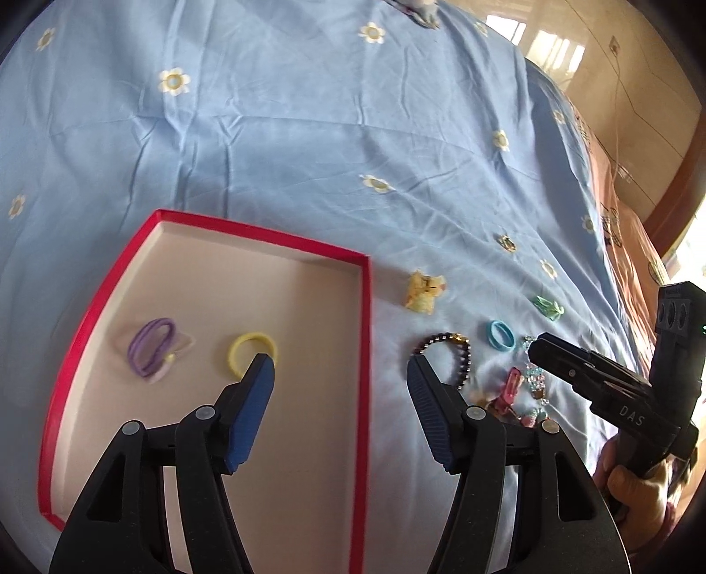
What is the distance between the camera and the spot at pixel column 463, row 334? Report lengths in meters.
approx. 0.248 m
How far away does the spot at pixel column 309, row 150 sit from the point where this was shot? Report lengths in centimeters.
approx. 34.6 cm
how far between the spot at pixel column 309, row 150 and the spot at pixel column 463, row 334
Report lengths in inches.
approx. 12.1 in
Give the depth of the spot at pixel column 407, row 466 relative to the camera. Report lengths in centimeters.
approx. 16.2 cm
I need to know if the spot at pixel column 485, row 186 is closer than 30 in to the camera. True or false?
true
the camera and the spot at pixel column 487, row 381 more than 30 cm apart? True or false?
false
